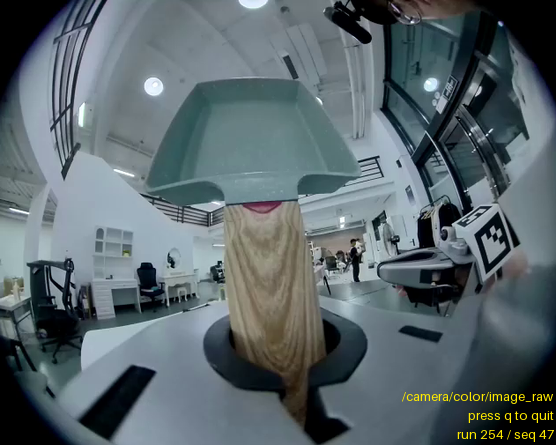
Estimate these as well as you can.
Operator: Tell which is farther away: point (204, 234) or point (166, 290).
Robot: Point (204, 234) is farther.
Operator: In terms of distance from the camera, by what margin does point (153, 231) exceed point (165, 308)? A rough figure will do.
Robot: About 2 feet further away.
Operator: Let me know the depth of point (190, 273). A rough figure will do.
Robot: Roughly 12 feet.
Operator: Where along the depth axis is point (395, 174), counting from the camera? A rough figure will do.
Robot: 9 feet or so.
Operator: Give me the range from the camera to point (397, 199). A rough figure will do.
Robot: 10 feet.
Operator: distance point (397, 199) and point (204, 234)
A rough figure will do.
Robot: Close to 25 feet.
